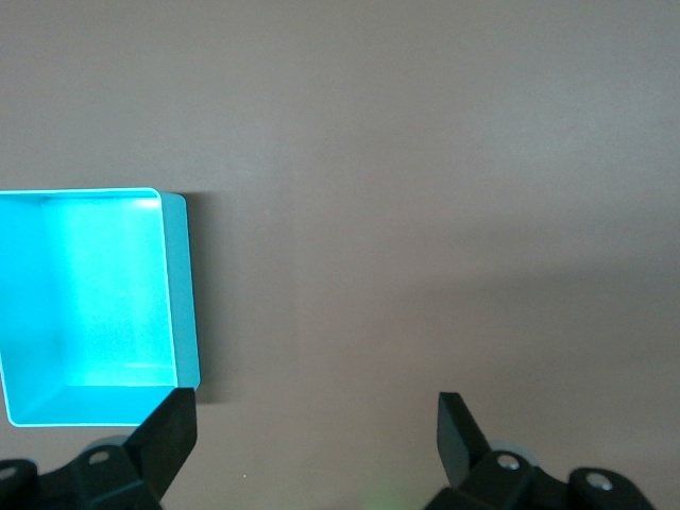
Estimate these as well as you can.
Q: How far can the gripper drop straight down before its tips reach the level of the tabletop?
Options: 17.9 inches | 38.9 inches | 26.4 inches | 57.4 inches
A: 17.9 inches
